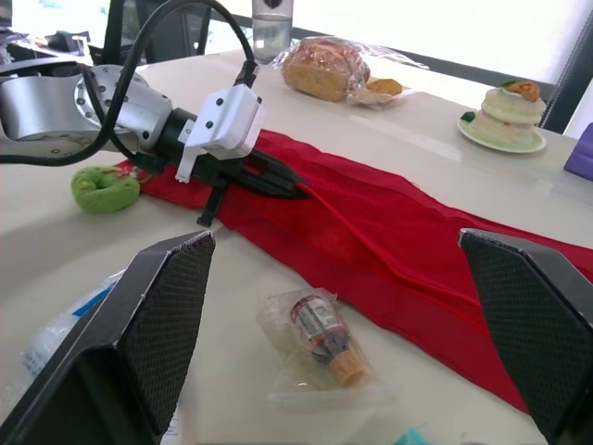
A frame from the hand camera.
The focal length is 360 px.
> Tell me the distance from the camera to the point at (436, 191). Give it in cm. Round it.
41
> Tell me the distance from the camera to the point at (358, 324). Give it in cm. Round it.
26
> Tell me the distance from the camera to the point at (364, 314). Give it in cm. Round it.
27
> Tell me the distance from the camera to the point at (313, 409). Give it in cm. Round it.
21
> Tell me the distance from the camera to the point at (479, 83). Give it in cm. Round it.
77
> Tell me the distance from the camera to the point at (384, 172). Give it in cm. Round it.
40
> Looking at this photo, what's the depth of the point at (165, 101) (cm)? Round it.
30
